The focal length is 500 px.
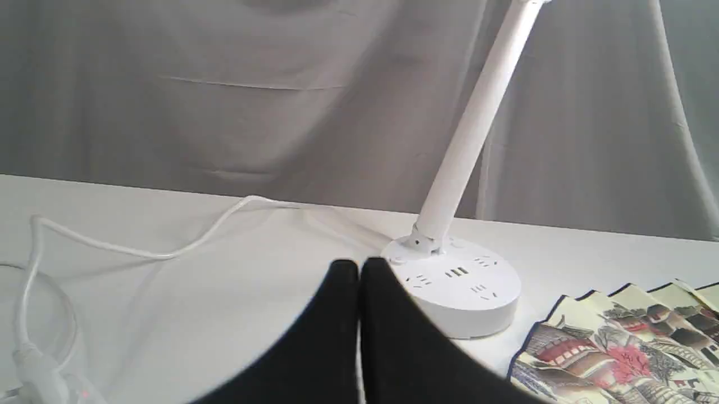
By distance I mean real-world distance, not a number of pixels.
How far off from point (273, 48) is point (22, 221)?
930 millimetres

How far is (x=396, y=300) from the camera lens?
0.094m

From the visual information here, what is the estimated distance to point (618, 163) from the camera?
1.458 m

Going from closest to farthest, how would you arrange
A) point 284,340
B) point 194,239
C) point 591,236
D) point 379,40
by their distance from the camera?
point 284,340 < point 194,239 < point 591,236 < point 379,40

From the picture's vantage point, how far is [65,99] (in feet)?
4.723

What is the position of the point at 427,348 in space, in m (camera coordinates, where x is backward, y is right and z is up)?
(-0.076, 0.011, -0.027)

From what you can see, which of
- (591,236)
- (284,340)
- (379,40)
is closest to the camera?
(284,340)

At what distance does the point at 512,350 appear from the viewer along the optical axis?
1.508ft

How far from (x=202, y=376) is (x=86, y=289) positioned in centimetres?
16.6

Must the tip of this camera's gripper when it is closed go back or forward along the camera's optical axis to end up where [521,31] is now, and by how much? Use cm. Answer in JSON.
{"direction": "forward", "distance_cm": 28.9}

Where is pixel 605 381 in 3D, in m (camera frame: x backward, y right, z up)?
(-0.429, 0.212, -0.177)

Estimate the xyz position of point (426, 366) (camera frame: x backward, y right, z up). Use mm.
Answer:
(-71, 10, -27)

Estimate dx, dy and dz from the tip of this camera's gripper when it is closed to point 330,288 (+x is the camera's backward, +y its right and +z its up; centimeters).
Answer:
(2.3, -0.6, 0.7)

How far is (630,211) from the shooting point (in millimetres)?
1489

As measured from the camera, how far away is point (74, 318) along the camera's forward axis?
1.418ft

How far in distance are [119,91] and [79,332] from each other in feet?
3.818

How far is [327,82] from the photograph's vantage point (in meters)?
1.423

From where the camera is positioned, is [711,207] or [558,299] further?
[711,207]

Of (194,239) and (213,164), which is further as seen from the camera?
(213,164)

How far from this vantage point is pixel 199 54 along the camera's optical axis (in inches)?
55.63

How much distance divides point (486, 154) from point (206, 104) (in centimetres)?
82.2

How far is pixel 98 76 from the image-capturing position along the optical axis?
1.426 meters

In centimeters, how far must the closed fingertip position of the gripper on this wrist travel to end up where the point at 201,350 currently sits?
34.0

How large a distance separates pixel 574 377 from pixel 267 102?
1.163 meters

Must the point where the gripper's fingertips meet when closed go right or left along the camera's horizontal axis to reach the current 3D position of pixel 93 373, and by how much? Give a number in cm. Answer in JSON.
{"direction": "left", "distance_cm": 19.6}

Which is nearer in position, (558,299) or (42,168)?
(558,299)

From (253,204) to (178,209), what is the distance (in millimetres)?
95
